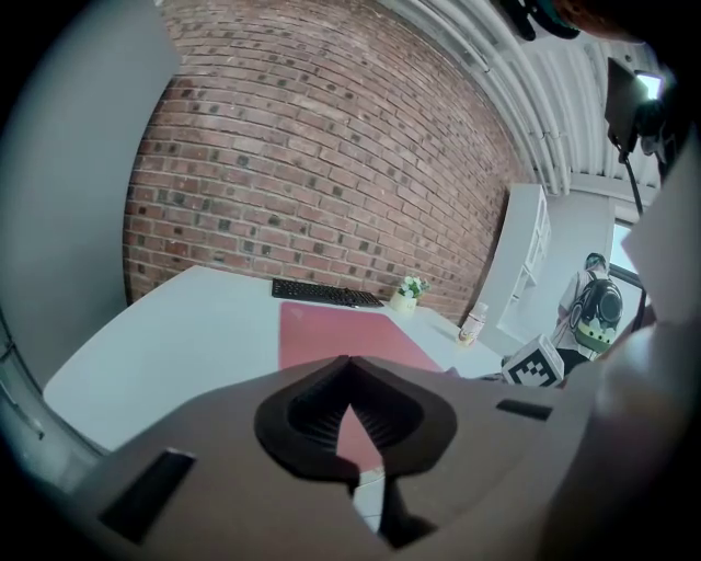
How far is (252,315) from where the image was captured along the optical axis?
0.365 meters

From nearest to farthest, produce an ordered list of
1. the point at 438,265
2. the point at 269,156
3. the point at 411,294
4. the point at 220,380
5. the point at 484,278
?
the point at 220,380
the point at 269,156
the point at 411,294
the point at 438,265
the point at 484,278

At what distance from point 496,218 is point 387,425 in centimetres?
166.9

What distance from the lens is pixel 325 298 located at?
57.3cm

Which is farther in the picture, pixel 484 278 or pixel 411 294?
pixel 484 278

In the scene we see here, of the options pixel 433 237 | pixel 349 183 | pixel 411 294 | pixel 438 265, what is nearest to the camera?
pixel 349 183

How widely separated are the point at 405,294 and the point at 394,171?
0.545m

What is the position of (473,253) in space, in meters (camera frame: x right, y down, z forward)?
(0.935, -0.182, 1.056)

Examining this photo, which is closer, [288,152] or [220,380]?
[220,380]

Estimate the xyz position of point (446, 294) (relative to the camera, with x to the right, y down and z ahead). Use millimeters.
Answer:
(693, 115, 1067)

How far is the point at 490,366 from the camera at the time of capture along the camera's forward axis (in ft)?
1.433

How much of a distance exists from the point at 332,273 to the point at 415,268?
1.549 feet

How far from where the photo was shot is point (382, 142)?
58.4 centimetres

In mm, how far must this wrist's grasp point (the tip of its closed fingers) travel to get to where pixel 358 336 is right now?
339

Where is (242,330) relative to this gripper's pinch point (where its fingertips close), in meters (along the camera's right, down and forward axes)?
(-0.229, 0.057, 0.193)

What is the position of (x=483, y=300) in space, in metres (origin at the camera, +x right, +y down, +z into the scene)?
(1.088, 0.184, 1.108)

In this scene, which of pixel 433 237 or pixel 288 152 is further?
pixel 433 237

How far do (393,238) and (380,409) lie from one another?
75.9 centimetres

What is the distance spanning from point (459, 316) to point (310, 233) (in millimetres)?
1369

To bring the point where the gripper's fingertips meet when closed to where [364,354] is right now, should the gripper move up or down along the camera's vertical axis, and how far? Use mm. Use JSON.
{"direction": "down", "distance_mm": 126}

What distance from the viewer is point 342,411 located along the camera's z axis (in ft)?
0.309

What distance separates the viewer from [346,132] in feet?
1.714

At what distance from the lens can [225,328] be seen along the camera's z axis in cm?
28.8

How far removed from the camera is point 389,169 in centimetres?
63.7

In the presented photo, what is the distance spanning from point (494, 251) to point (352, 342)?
1.566 m

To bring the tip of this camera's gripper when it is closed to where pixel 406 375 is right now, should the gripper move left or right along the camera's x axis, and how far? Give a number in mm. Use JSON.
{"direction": "right", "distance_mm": 23}

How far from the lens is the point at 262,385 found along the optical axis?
0.214 feet
